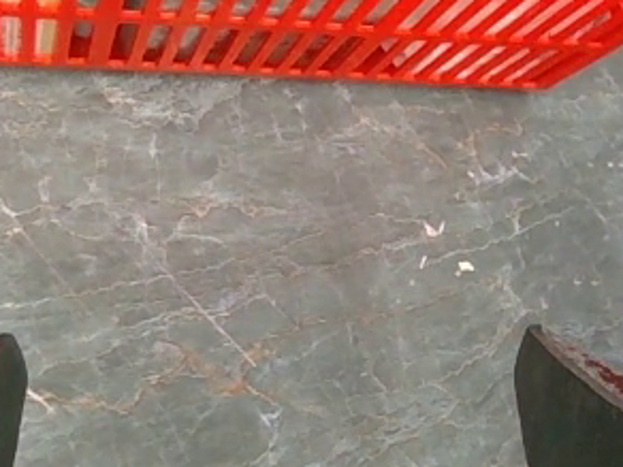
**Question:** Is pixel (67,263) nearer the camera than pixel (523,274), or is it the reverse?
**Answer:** Pixel (67,263).

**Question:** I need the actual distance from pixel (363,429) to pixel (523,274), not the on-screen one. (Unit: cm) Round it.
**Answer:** 12 centimeters.

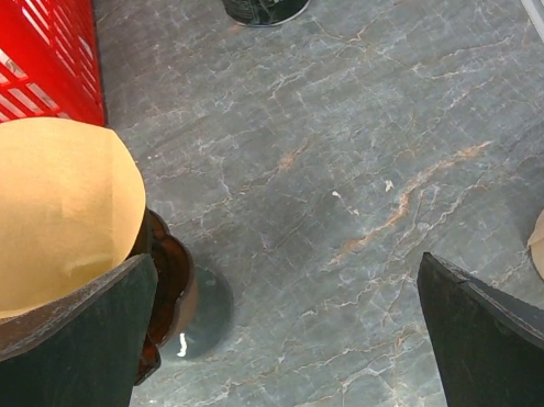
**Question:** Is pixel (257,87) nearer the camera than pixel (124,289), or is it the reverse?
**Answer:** Pixel (124,289).

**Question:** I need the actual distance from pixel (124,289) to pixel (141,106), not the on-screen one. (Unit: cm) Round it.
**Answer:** 40 centimeters.

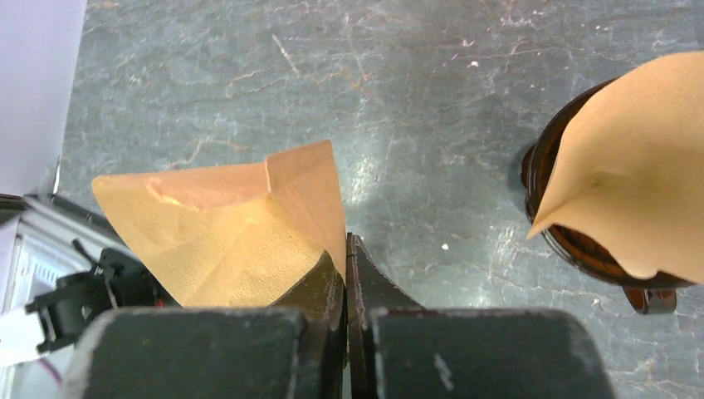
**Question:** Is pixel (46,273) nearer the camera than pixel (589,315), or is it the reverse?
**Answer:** Pixel (589,315).

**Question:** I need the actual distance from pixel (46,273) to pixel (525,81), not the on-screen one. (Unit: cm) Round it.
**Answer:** 80 centimeters.

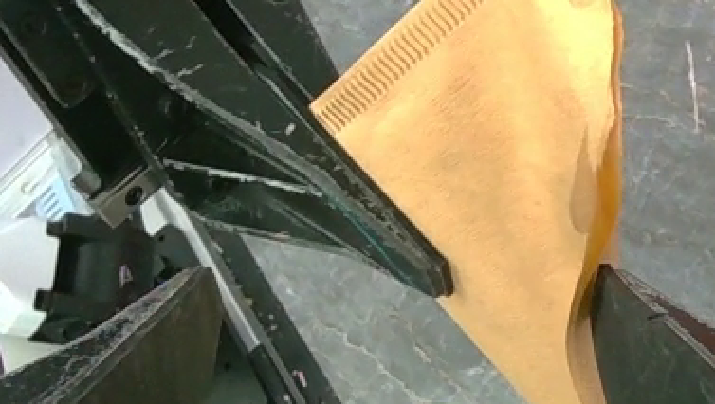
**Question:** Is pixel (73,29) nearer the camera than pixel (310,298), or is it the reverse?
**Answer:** Pixel (73,29).

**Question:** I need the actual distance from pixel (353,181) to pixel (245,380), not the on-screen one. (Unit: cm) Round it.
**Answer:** 43 centimeters.

